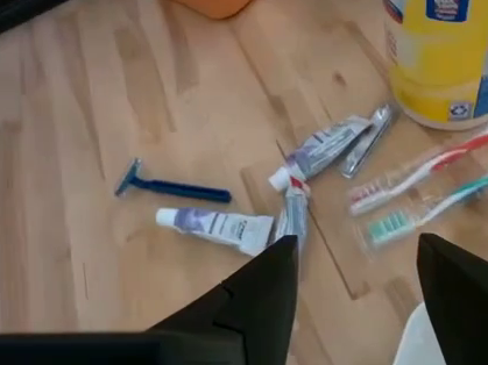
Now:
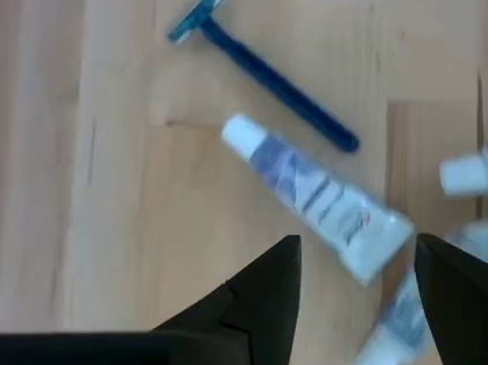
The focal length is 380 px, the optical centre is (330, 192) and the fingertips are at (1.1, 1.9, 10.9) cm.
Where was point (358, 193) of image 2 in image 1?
[236, 213]
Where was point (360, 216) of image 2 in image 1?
[241, 222]
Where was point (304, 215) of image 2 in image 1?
[211, 234]
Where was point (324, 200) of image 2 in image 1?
[218, 223]
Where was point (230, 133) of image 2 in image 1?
[159, 218]
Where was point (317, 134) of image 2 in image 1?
[210, 202]
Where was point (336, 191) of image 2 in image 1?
[223, 216]
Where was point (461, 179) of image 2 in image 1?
[279, 179]
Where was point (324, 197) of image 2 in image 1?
[218, 221]
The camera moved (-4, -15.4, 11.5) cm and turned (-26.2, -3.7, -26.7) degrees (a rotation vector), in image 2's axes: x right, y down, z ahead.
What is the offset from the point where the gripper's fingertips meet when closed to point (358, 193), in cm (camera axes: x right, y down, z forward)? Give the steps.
Match in image 1: (236, 213)
Lens distortion: small
With the camera's turn undone = (236, 213) rotated by (26.2, 3.7, 26.7) degrees = (296, -7)
Disparity in y = -7 - 193 = -200 px
Pixels from centre = -7 - 192 = -199 px
Depth = (focal length × move down - pixels from centre × move ahead) / disparity = (380 × (-15.4) - (-199) × 11.5) / (-200) = (-5852 - (-2288.5)) / (-200) = -3563.5 / (-200) = 17.8 cm
Right of the camera = (x - centre x) × depth / focal length = (358 - 330) × 17.8 / 380 = 1.3 cm
Down from the camera = (y - centre y) × depth / focal length = (193 - 192) × 17.8 / 380 = 0.0 cm
Offset = (right, down, depth) - fingertips = (1.3, 0.0, 17.8) - (1.1, 1.9, 10.9) = (0.2, -1.9, 6.9) cm
Between the fingers? no
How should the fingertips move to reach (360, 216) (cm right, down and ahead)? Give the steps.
Match in image 1: (241, 222)
Lens distortion: small
With the camera's turn undone = (241, 222) rotated by (26.2, 3.7, 26.7) degrees = (297, 5)
Disparity in y = 5 - 216 = -211 px
Pixels from centre = 5 - 192 = -187 px
Depth = (focal length × move down - pixels from centre × move ahead) / disparity = (380 × (-15.4) - (-187) × 11.5) / (-211) = (-5852 - (-2150.5)) / (-211) = -3701.5 / (-211) = 17.5 cm
Right of the camera = (x - centre x) × depth / focal length = (360 - 330) × 17.5 / 380 = 1.4 cm
Down from the camera = (y - centre y) × depth / focal length = (216 - 192) × 17.5 / 380 = 1.1 cm
Offset = (right, down, depth) - fingertips = (1.4, 1.1, 17.5) - (1.1, 1.9, 10.9) = (0.3, -0.8, 6.6) cm
Between the fingers? no
